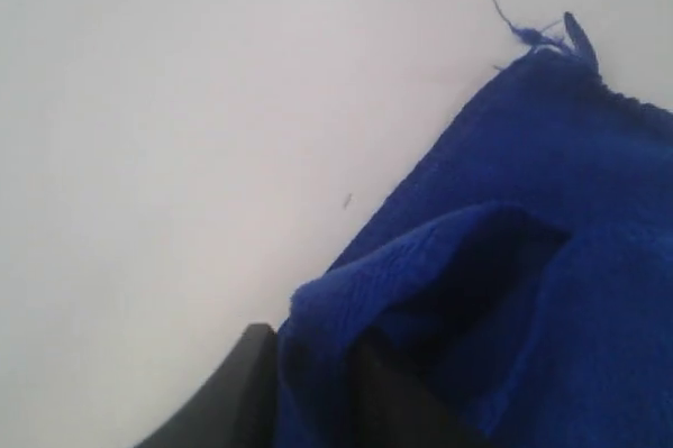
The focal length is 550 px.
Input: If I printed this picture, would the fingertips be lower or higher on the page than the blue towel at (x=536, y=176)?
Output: Lower.
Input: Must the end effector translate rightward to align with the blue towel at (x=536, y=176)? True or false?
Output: True.
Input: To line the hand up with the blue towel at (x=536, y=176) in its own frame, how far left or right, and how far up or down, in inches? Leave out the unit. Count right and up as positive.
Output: 2.7, 1.0
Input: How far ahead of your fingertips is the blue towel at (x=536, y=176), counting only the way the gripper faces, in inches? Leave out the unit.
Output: 2.4
